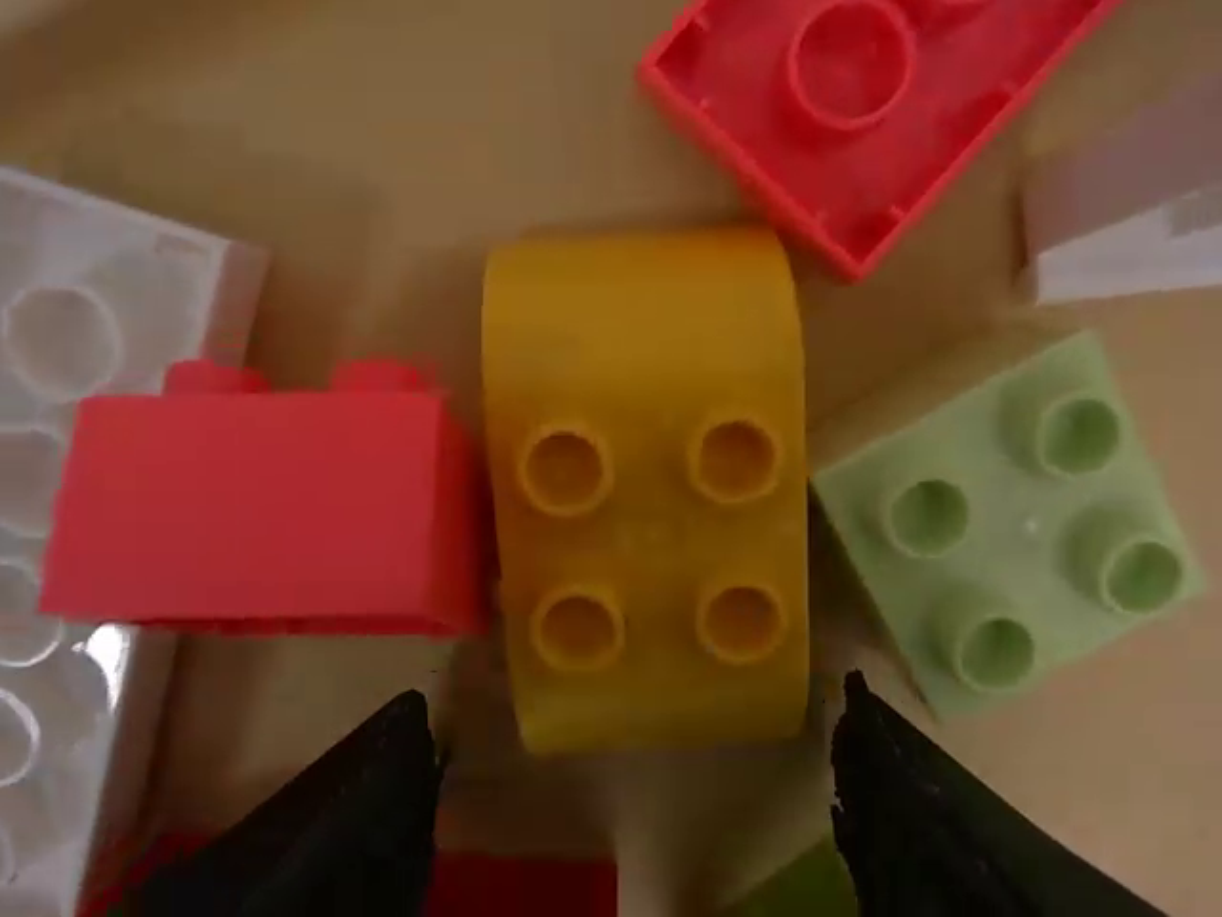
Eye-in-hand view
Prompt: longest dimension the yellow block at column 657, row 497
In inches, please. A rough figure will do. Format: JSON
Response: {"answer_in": 2}

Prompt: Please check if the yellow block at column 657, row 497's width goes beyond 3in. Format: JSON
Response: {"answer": false}

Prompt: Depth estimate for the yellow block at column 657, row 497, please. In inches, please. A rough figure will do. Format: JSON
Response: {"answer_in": 3}

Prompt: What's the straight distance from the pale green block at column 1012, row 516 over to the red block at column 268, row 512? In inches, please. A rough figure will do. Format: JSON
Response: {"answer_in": 3}

